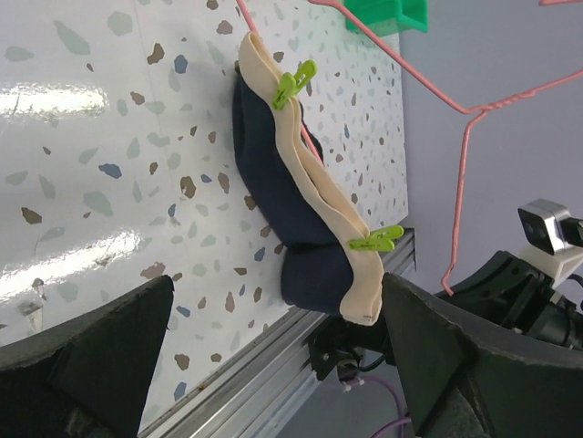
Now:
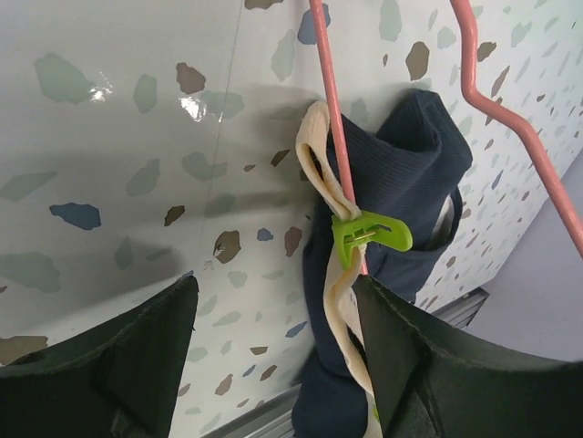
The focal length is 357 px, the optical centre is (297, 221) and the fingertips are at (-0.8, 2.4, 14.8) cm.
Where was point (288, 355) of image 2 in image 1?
[266, 278]
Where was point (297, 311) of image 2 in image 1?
[254, 237]
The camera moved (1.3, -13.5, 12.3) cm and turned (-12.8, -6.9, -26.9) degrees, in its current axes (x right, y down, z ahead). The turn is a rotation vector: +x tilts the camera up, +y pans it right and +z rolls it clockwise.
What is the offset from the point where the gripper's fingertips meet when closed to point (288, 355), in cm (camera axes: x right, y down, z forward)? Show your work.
Same point in image 1: (266, 278)
Lens distortion: small
Without the rotation = (266, 278) rotated by (12.8, 6.9, 26.9) degrees = (304, 190)
Disparity in y = 190 - 355 = -165 px
Pixels from centre = 190 - 221 = -31 px
Depth = (focal length × move down - pixels from centre × move ahead) / disparity = (357 × (-13.5) - (-31) × 12.3) / (-165) = (-4819.5 - (-381.3)) / (-165) = -4438.2 / (-165) = 26.9 cm
Right of the camera = (x - centre x) × depth / focal length = (288 - 297) × 26.9 / 357 = -0.7 cm
Down from the camera = (y - centre y) × depth / focal length = (355 - 221) × 26.9 / 357 = 10.1 cm
Offset = (right, down, depth) - fingertips = (-0.7, 10.1, 26.9) - (-0.8, 2.4, 14.8) = (0.1, 7.7, 12.1) cm
If I closed now, would that point be between the fingertips? no
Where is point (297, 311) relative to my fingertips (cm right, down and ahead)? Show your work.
Same point in image 1: (254, 237)
Lens distortion: small
Without the rotation = (254, 237) rotated by (12.8, 6.9, 26.9) degrees = (311, 148)
Disparity in y = 148 - 311 = -163 px
Pixels from centre = 148 - 221 = -73 px
Depth = (focal length × move down - pixels from centre × move ahead) / disparity = (357 × (-13.5) - (-73) × 12.3) / (-163) = (-4819.5 - (-897.9)) / (-163) = -3921.6 / (-163) = 24.1 cm
Right of the camera = (x - centre x) × depth / focal length = (297 - 297) × 24.1 / 357 = 0.0 cm
Down from the camera = (y - centre y) × depth / focal length = (311 - 221) × 24.1 / 357 = 6.1 cm
Offset = (right, down, depth) - fingertips = (0.0, 6.1, 24.1) - (-0.8, 2.4, 14.8) = (0.8, 3.7, 9.3) cm
If I closed now, would that point be between the fingertips? no
